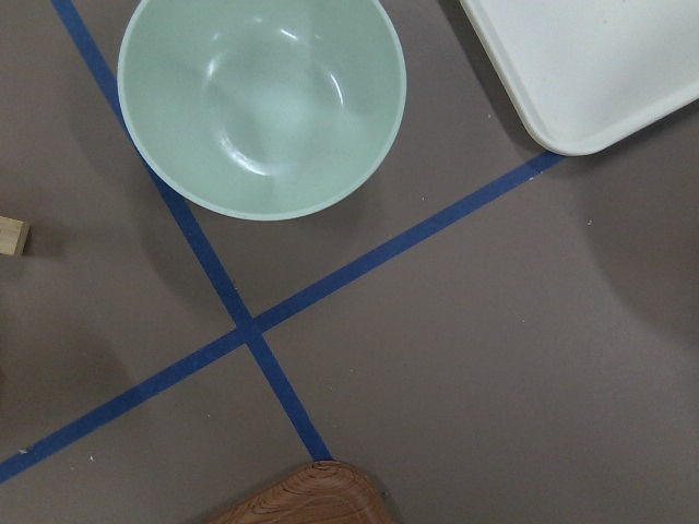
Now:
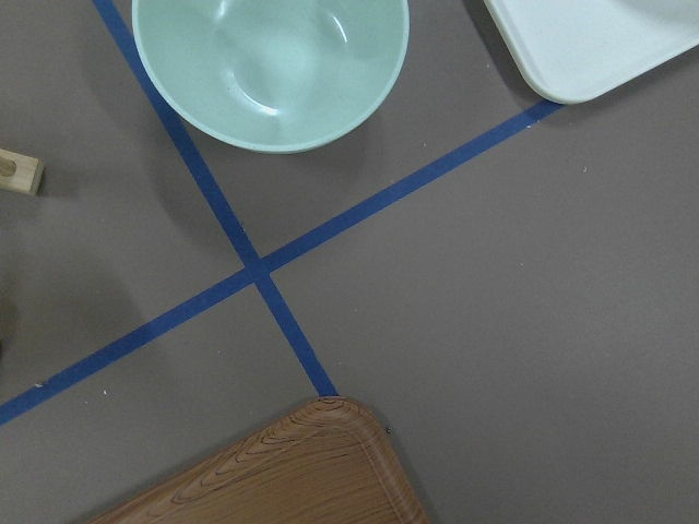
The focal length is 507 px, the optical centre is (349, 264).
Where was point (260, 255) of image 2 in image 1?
[252, 315]
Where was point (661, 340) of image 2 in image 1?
[668, 399]
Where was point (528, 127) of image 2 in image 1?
[530, 179]
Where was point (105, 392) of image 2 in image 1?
[92, 458]
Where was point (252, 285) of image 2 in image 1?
[244, 346]
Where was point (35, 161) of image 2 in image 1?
[19, 223]
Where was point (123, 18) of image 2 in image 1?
[113, 72]
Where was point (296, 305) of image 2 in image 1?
[290, 366]
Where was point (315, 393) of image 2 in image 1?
[308, 457]
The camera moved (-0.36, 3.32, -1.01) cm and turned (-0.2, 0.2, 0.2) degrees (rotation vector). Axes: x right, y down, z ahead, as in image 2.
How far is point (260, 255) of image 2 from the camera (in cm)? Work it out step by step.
In image 1: (252, 315)
Lens distortion: small
Corrected for the turn = (252, 315) rotated by (0.2, -0.2, -0.2) degrees = (250, 314)
Parallax in y = 314 - 255 = 59 px
Pixels from centre = 314 - 264 = 50 px
Depth = (focal length * move down - pixels from centre * move ahead) / parallax = (507 * 3.32 - 50 * (-1.01)) / 59 = (1683.24 - (-50.5)) / 59 = 1733.74 / 59 = 29.4 cm
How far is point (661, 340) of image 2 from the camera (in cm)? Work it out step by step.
In image 1: (668, 399)
Lens distortion: small
Corrected for the turn = (668, 399) rotated by (0.2, -0.2, -0.2) degrees = (666, 396)
Parallax in y = 396 - 340 = 56 px
Pixels from centre = 396 - 264 = 132 px
Depth = (focal length * move down - pixels from centre * move ahead) / parallax = (507 * 3.32 - 132 * (-1.01)) / 56 = (1683.24 - (-133.32)) / 56 = 1816.56 / 56 = 32.4 cm
